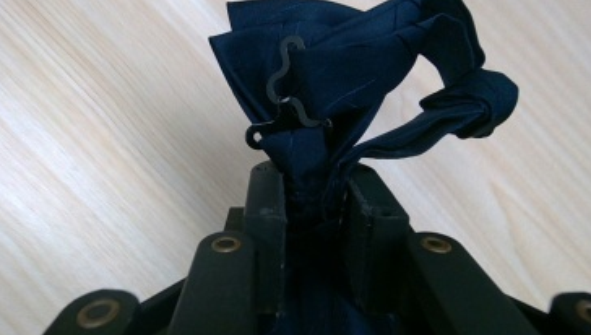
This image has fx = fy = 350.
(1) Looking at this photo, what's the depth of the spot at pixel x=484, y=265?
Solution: 18.5 centimetres
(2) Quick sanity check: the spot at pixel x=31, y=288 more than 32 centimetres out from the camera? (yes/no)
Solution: no
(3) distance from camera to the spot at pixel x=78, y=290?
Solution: 13.7 centimetres
